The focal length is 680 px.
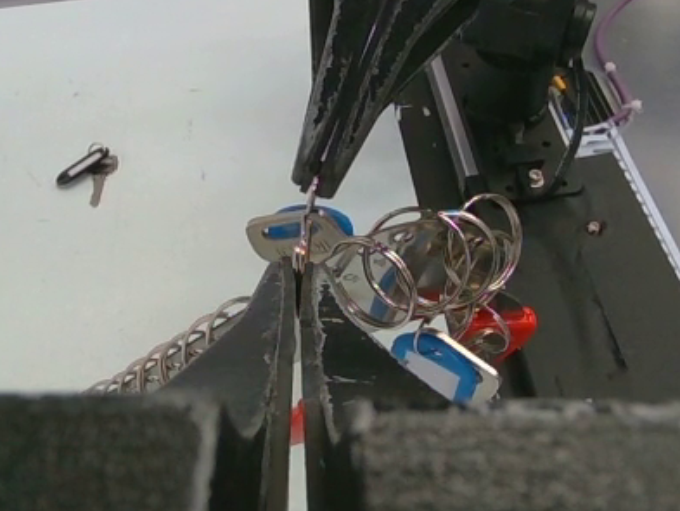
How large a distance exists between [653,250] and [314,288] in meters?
0.41

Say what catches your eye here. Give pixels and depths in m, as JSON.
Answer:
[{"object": "tiny key", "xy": [83, 168], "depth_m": 0.532}]

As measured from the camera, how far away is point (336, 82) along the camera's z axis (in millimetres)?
148

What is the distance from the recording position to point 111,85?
1.968ft

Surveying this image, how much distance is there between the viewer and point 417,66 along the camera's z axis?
0.574 feet

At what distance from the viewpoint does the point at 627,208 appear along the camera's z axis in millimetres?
501

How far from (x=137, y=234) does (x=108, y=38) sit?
25.3 centimetres

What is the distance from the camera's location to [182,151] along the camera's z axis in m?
0.55

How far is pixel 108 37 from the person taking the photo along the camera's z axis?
0.64 metres

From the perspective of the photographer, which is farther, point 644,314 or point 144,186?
point 144,186

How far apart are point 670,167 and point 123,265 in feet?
1.38

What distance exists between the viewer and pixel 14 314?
18.28 inches

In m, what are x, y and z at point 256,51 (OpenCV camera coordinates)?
(-0.079, -0.193, 0.622)

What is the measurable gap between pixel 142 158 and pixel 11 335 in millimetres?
174

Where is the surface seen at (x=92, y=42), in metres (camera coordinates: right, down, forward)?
(-0.243, -0.209, 0.637)

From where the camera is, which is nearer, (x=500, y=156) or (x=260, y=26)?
(x=500, y=156)

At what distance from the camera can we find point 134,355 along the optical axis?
17.53 inches

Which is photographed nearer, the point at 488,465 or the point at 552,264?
the point at 488,465
